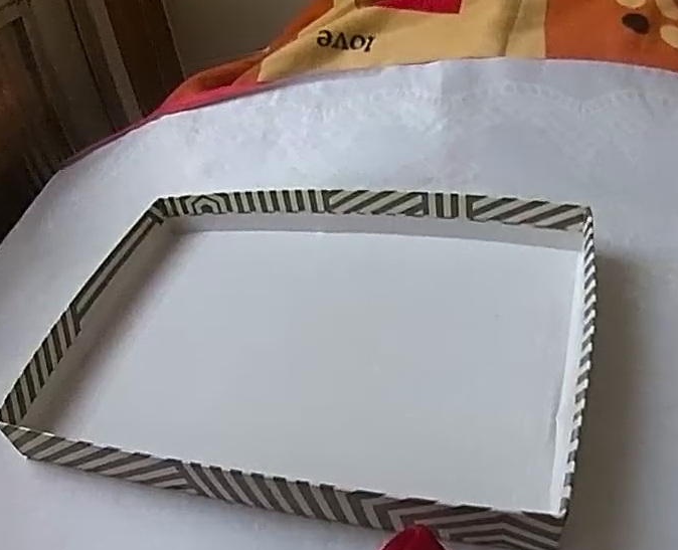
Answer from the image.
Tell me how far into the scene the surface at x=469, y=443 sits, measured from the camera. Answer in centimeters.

29.1 cm

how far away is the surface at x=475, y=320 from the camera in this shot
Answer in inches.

14.0 in

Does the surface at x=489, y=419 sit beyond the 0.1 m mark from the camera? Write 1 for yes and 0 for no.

1

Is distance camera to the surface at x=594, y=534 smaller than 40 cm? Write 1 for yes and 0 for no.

1

